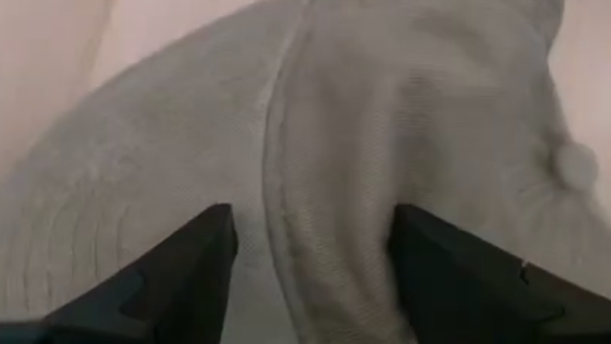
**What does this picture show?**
It shows a close-up of grey fabric, possibly a cap or garment, with dark gripper fingers at the bottom of the view.

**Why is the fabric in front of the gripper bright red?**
The fabric isn't red; it is a dull grey.

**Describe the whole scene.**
A grey piece of cloth with a raised seam and some stitched lines fills most of the view, lying on a pale pinkish surface. A small round button-like bump sits on its right side. Two black gripper fingers reach in from the bottom, and the image is somewhat blurry.

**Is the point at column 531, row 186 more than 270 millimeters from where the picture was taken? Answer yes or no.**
no

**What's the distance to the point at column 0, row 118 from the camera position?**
123 millimeters

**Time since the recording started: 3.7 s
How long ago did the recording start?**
3.7 seconds ago

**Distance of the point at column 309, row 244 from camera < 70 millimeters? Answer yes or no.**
no

